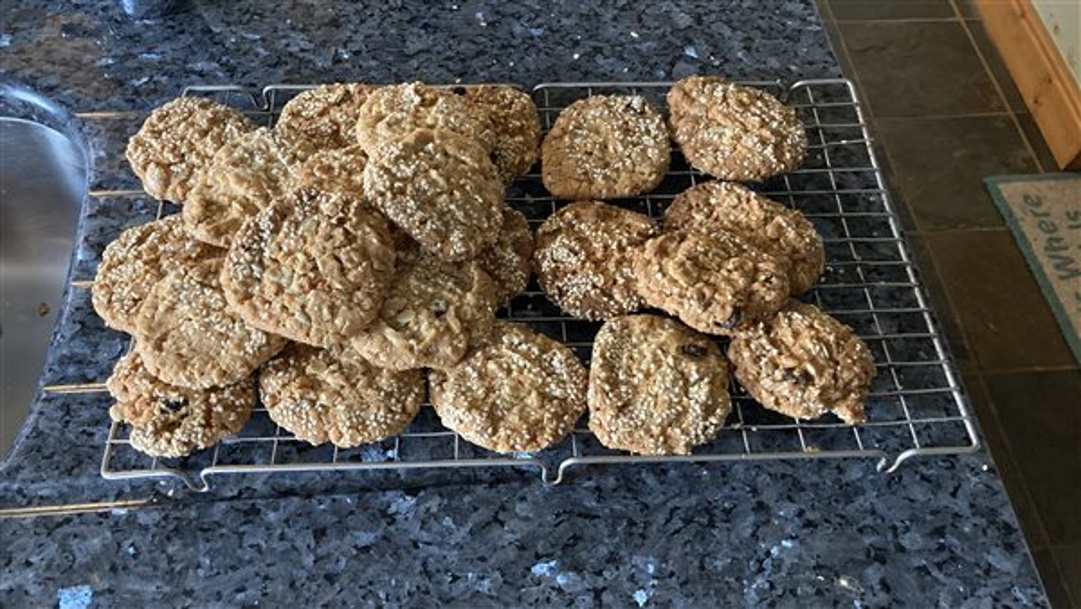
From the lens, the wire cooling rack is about 63.7 cm away.
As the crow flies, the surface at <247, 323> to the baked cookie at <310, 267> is 3.8 cm.
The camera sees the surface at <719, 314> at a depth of 62.4 cm.
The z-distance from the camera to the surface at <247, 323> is 60.3 cm.
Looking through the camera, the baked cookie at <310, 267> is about 60.2 cm away.
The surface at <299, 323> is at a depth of 59.4 cm.
